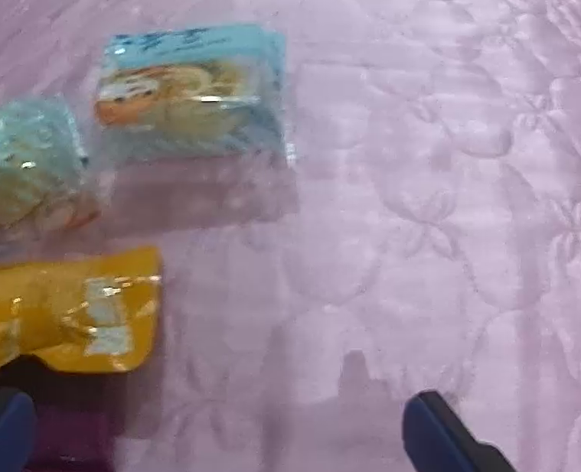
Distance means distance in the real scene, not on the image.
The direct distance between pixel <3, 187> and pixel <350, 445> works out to 16 centimetres.
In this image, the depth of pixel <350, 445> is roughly 14 centimetres.
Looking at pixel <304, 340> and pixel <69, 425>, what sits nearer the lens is pixel <69, 425>.
